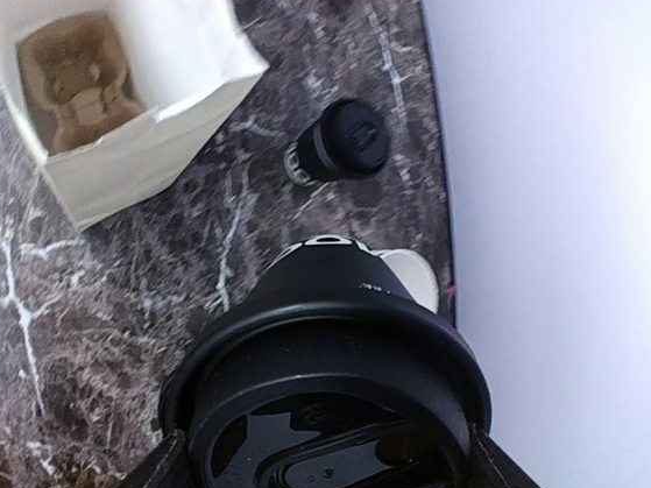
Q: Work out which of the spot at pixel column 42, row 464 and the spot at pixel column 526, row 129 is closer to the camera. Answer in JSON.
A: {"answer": "spot at pixel column 42, row 464"}
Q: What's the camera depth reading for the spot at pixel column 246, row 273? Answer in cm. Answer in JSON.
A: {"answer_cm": 44.7}
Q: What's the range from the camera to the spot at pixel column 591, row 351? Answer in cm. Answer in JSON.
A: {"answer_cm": 44.8}
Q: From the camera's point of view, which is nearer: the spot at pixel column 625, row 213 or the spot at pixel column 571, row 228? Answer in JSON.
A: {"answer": "spot at pixel column 625, row 213"}
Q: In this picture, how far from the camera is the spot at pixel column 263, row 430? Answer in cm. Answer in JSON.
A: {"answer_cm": 8.0}
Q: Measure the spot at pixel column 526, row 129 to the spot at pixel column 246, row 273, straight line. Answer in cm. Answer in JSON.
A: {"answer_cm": 44.8}
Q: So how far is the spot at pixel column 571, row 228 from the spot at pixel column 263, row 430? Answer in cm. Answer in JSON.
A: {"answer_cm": 53.6}
